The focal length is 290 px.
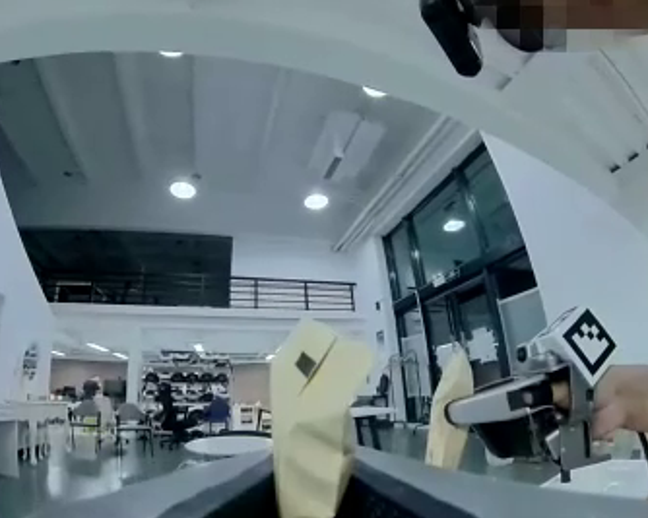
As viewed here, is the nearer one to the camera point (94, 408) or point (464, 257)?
point (94, 408)

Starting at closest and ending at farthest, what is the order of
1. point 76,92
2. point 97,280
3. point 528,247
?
point 528,247 < point 76,92 < point 97,280

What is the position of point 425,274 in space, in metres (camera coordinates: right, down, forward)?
(2.162, 0.299, 6.106)

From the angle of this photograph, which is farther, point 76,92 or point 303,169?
point 303,169

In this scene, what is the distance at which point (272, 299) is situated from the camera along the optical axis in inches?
283.90

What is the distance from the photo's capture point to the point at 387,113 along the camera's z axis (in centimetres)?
559.5

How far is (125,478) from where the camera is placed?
2191 millimetres

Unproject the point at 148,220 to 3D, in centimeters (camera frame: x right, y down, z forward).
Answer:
(-432.5, -107.3, 660.3)

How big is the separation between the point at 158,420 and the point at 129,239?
16.065ft

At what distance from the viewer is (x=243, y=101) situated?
5.409 m

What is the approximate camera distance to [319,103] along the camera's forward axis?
553.4 centimetres

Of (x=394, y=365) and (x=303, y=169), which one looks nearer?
(x=394, y=365)

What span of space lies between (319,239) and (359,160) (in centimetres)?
291.3

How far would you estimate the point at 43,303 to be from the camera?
328.5 centimetres

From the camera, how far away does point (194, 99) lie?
5149mm

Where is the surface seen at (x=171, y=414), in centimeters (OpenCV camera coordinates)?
(-275.2, 276.5, 439.8)

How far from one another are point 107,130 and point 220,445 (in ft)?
22.798

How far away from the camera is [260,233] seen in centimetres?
768.3

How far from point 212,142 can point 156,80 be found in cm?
176.2

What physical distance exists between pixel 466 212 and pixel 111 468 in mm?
6697

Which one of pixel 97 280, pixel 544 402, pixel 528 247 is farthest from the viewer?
pixel 97 280

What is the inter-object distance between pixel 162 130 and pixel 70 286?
4.441 meters

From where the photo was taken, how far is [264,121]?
5868 mm
